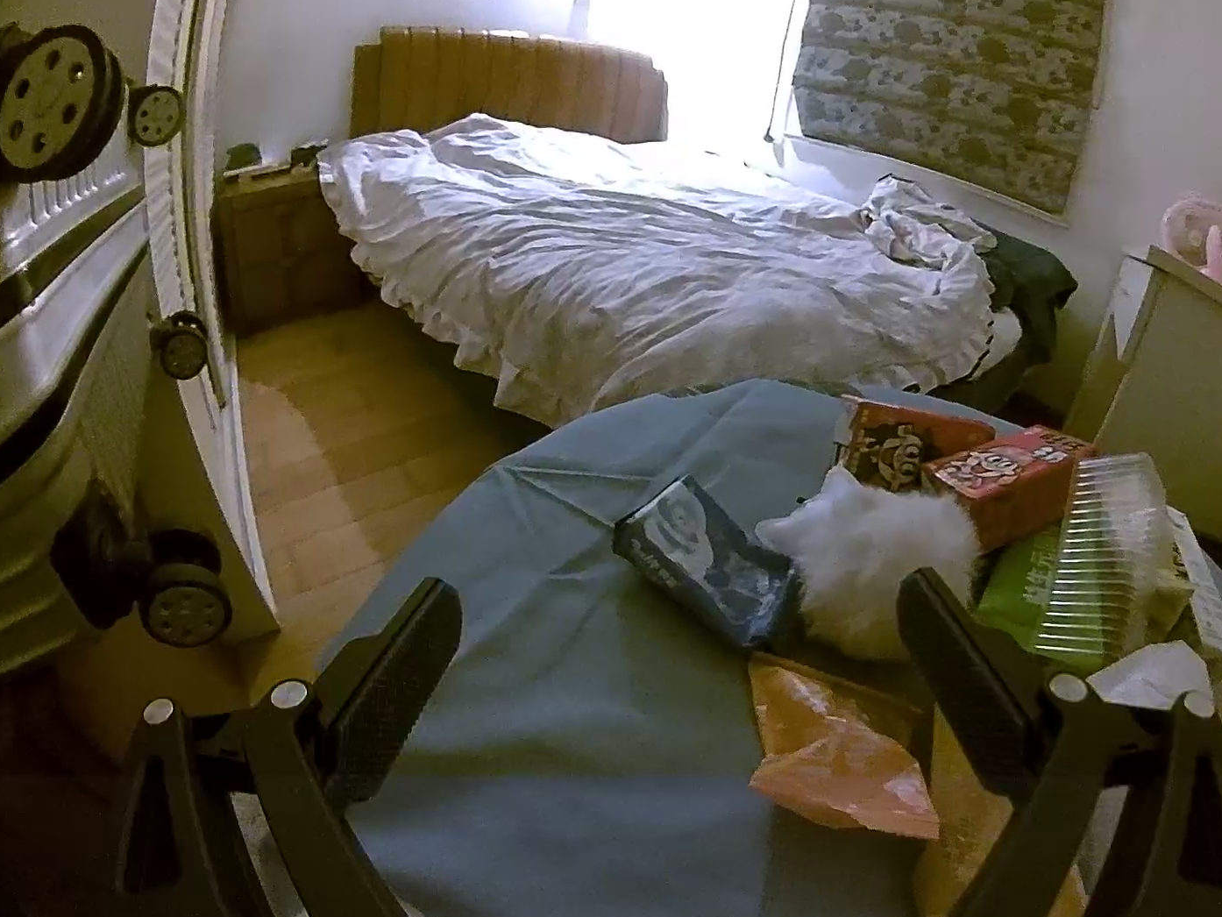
Input: If the robot turned its wrist camera as little as possible so that the crinkled orange plastic bag @ (834, 739) ended up dead centre, would it turn right or left?
Output: Right
Input: After a top-bottom mirror of this image, would the crinkled orange plastic bag @ (834, 739) sit in the left or right half?
Output: Right
